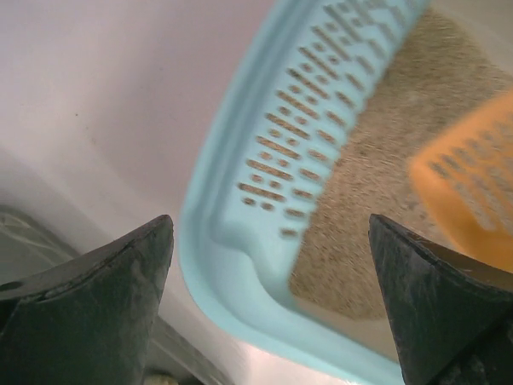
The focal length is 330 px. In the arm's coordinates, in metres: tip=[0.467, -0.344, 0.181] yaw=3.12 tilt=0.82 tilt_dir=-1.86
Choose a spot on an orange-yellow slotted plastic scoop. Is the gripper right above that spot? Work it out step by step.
Orange-yellow slotted plastic scoop: pixel (478, 178)
Going straight down, the gripper lands at: (246, 204)
Error right in the picture ≈ 0.146 m
Error up in the picture ≈ 0.014 m
Picture right, in the arm's axes = (cos(yaw), sin(yaw)) = (cos(3.12), sin(3.12)) = (-1.000, 0.022)
Picture up, in the arm's axes = (-sin(yaw), cos(yaw)) = (-0.022, -1.000)
Move = error right × picture right + error up × picture up = 0.146 × (-1.000, 0.022) + 0.014 × (-0.022, -1.000) = (-0.146, -0.011) m
Target = tip + move = (0.467, -0.344) + (-0.146, -0.011) = (0.321, -0.355) m
Length of the move = √((-0.146)² + (-0.011)²) = 0.146 m
Lined up (within 0.02 m)? 0.146 ≥ 0.02, so no
